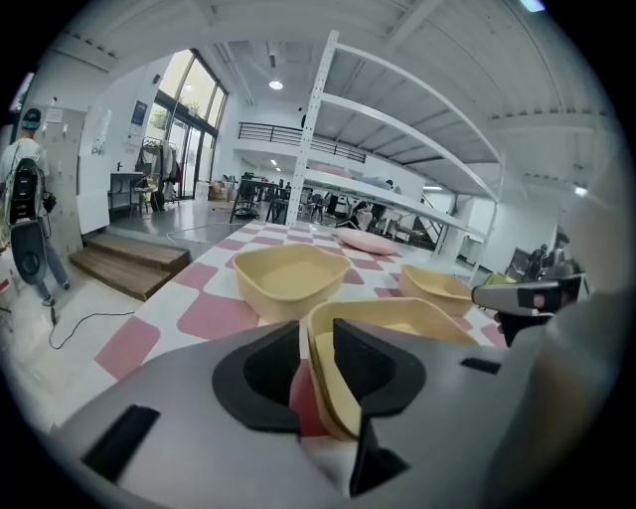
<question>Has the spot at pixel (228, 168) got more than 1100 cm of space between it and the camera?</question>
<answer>no</answer>
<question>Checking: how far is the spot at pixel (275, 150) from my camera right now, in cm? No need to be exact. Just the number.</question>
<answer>513</answer>
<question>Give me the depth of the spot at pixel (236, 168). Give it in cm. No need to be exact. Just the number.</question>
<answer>499</answer>
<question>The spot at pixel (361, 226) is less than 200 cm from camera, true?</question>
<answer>no</answer>
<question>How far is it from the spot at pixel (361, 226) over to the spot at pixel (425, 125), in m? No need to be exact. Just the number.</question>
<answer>2.40</answer>
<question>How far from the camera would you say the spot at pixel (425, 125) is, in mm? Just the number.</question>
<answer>990</answer>
